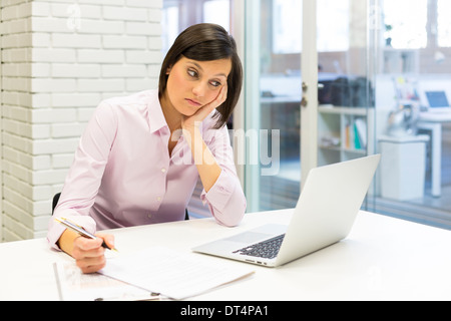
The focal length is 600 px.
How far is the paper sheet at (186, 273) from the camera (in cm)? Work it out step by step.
Edge pixels: (100, 271), (252, 273)
Real size ~ 31.4 cm
Size in the image = sqrt((252 - 100)**2 + (273 - 271)**2) = 152 px
Depth = focal length * real size / size in the image = 600 * 31.4 / 152 = 123.9 cm
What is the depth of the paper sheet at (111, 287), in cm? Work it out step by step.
Edge pixels: (58, 295), (159, 295)
Real size ~ 19.1 cm
Size in the image = 159 - 58 = 101 px
Depth = focal length * real size / size in the image = 600 * 19.1 / 101 = 113.5 cm
